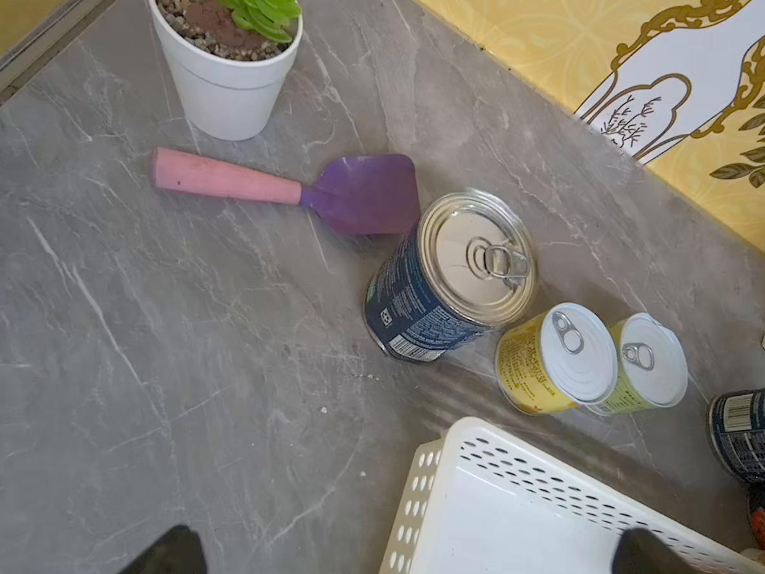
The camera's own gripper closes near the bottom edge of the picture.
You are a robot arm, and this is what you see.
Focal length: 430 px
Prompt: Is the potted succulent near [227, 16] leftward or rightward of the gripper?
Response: left

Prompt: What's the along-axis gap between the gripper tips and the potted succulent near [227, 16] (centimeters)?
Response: 26.3 centimeters

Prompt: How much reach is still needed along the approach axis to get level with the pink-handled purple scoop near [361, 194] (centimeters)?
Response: 30.0 centimeters

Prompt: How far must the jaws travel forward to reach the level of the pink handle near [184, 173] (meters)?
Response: 0.235 meters

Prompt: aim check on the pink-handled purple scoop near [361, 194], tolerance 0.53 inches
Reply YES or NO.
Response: NO

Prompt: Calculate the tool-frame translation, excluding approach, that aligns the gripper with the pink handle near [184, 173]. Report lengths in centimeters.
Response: left by 14.5 centimeters / up by 3.1 centimeters

